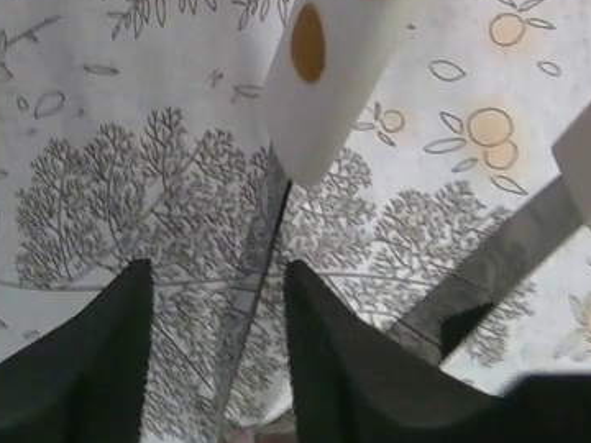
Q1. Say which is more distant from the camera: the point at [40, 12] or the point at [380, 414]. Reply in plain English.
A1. Of the point at [40, 12] and the point at [380, 414], the more remote from the camera is the point at [40, 12].

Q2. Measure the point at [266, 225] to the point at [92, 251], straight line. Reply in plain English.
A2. Straight-line distance, the point at [266, 225] to the point at [92, 251]: 0.044 m.

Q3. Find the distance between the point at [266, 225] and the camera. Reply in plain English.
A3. Looking through the camera, the point at [266, 225] is about 0.177 m away.

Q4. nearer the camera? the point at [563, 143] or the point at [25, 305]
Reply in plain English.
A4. Of the point at [563, 143] and the point at [25, 305], the one in front from the camera's view is the point at [563, 143].

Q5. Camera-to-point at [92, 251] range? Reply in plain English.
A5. The distance between the lens and the point at [92, 251] is 0.174 m.

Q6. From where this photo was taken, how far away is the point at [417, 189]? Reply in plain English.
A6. The point at [417, 189] is at a depth of 0.180 m.

